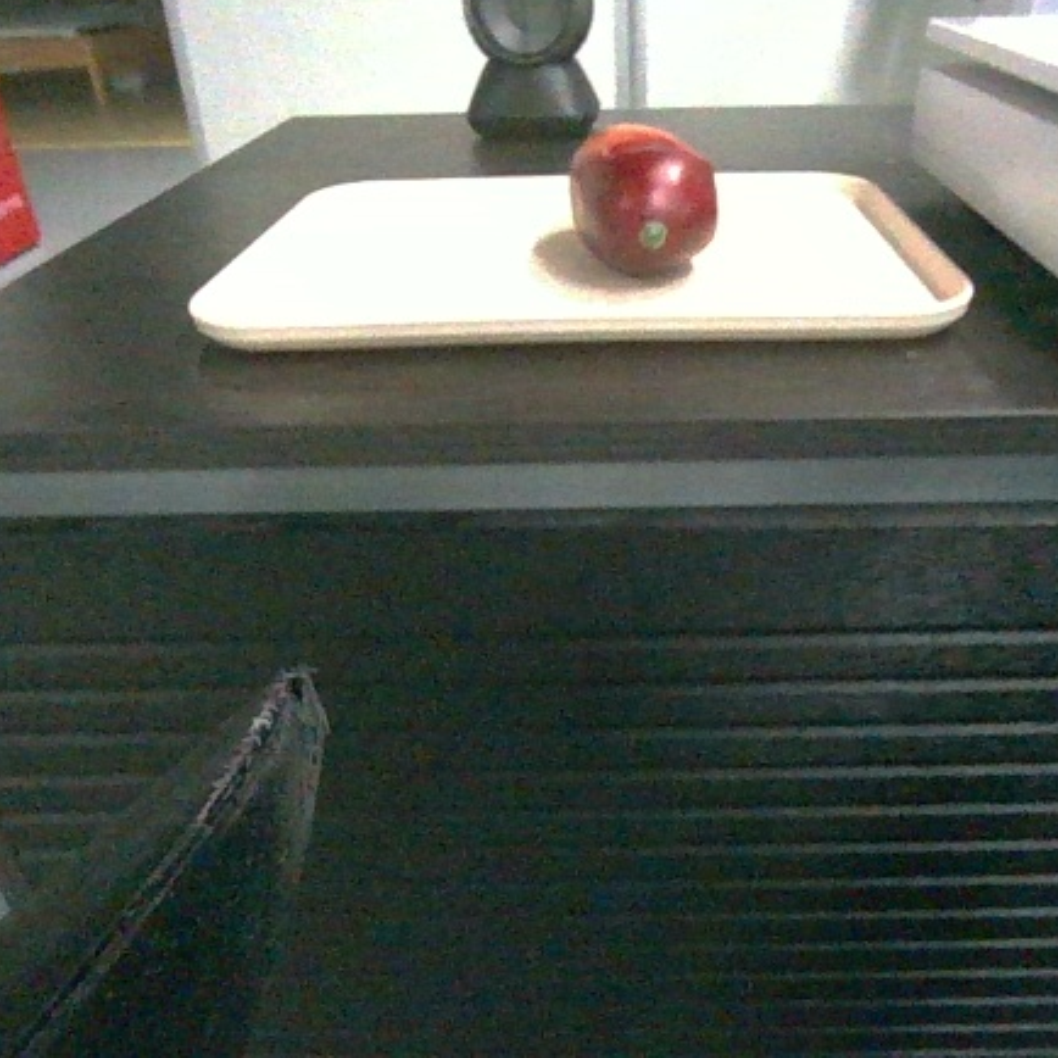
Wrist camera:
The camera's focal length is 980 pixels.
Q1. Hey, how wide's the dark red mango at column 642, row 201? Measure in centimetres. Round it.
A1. Roughly 6 centimetres.

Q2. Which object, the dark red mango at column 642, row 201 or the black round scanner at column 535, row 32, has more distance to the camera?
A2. My answer is the black round scanner.

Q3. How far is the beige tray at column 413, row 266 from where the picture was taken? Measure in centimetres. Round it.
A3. The depth is 46 centimetres.

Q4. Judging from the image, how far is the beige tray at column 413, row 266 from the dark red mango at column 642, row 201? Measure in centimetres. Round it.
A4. ~12 centimetres

